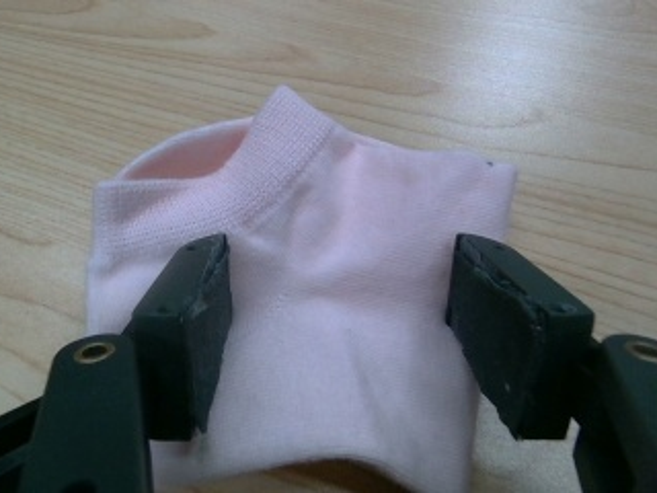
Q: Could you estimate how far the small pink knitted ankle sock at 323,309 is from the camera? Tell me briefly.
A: Looks like 95 millimeters.
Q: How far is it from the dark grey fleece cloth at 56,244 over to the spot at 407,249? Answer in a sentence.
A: I'd need a view that shows the dark grey fleece cloth, and this one doesn't.
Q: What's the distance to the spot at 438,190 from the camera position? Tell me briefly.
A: I'd say 106 millimeters.
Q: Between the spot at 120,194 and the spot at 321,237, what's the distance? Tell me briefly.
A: ~49 millimeters
